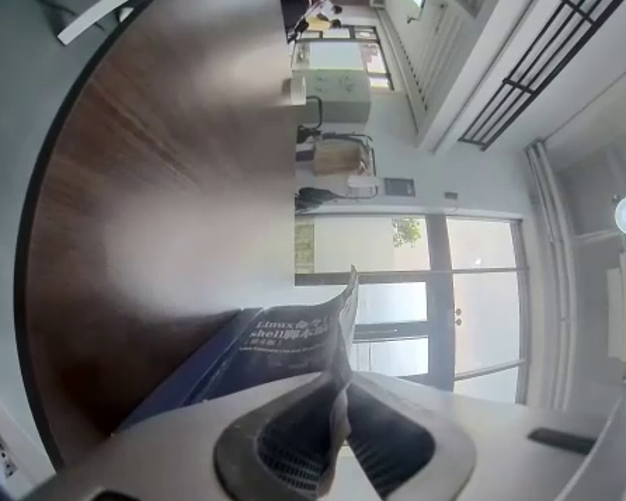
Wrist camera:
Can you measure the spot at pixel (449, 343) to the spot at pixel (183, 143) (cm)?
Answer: 359 centimetres
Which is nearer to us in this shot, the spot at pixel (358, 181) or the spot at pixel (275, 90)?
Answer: the spot at pixel (275, 90)
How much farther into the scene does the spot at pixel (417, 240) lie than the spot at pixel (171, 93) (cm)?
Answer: 290 centimetres
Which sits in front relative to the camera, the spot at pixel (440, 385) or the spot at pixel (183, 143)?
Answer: the spot at pixel (183, 143)
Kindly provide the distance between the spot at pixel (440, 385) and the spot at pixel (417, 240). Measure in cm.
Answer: 231 centimetres
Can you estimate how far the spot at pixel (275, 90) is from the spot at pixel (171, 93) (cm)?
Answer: 49 centimetres
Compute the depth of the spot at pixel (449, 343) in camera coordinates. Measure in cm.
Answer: 262 centimetres
